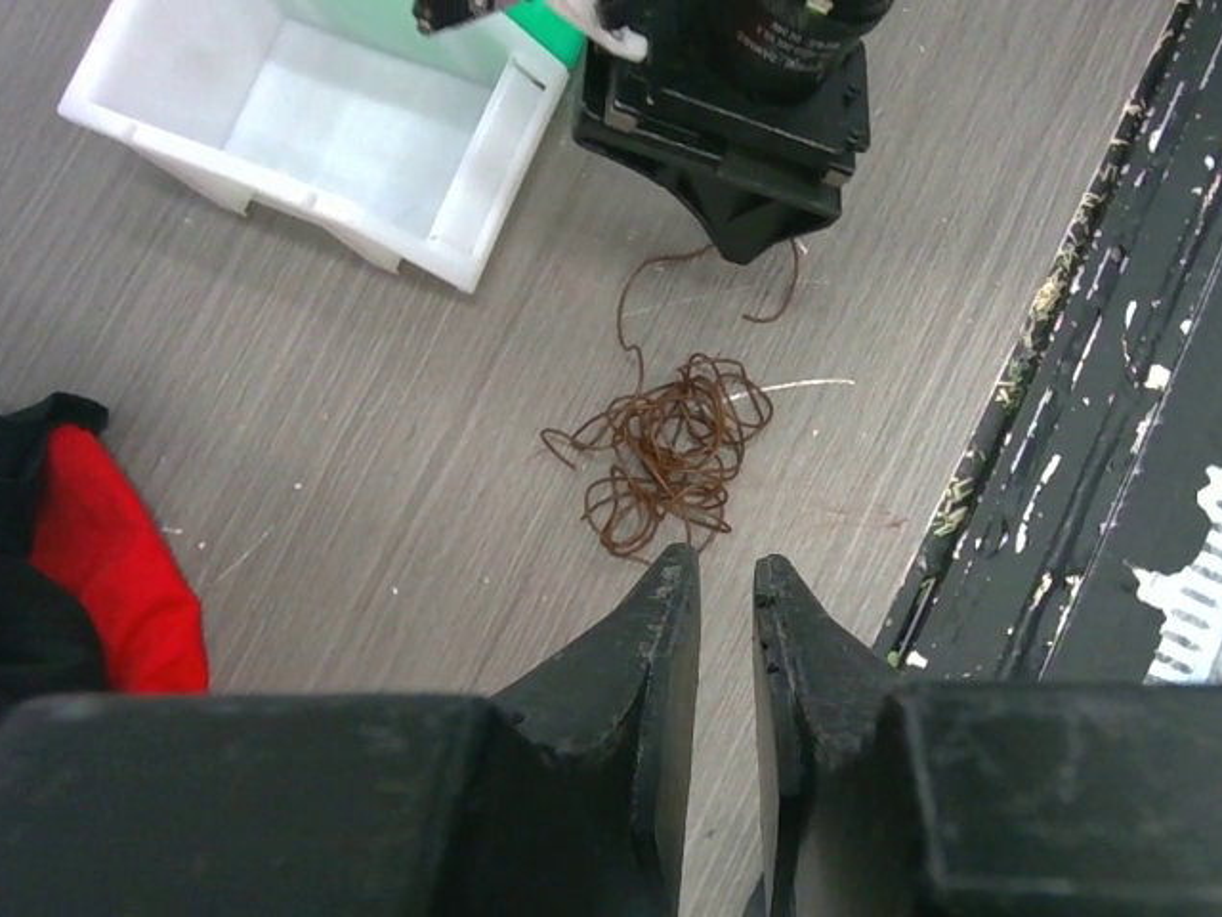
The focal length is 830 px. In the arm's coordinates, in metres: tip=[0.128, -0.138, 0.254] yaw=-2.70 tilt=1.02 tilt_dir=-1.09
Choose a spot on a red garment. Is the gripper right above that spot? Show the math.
Red garment: at (102, 554)
Spot straight below the gripper: (754, 576)
Error right in the picture ≈ -0.316 m
Error up in the picture ≈ 0.009 m
Picture right, in the arm's axes = (cos(yaw), sin(yaw)) = (cos(-2.70), sin(-2.70)) = (-0.904, -0.427)
Picture up, in the arm's axes = (-sin(yaw), cos(yaw)) = (0.427, -0.904)
Move = error right · picture right + error up · picture up = -0.316 · (-0.904, -0.427) + 0.009 · (0.427, -0.904) = (0.290, 0.127) m
Goal = tip + move = (0.128, -0.138) + (0.290, 0.127) = (0.418, -0.011) m
Distance to move = √(0.290² + 0.127²) = 0.317 m
Lined up (within 0.02 m)? 0.317 ≥ 0.02, so no
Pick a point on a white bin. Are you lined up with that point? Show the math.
White bin: at (344, 119)
Spot straight below the gripper: (754, 576)
Error right in the picture ≈ -0.215 m
Error up in the picture ≈ 0.237 m
Picture right, in the arm's axes = (cos(yaw), sin(yaw)) = (cos(-2.70), sin(-2.70)) = (-0.904, -0.427)
Picture up, in the arm's axes = (-sin(yaw), cos(yaw)) = (0.427, -0.904)
Move = error right · picture right + error up · picture up = -0.215 · (-0.904, -0.427) + 0.237 · (0.427, -0.904) = (0.296, -0.122) m
Goal = tip + move = (0.128, -0.138) + (0.296, -0.122) = (0.424, -0.260) m
Distance to move = √(0.296² + (-0.122)²) = 0.320 m
Lined up (within 0.02 m)? 0.320 ≥ 0.02, so no
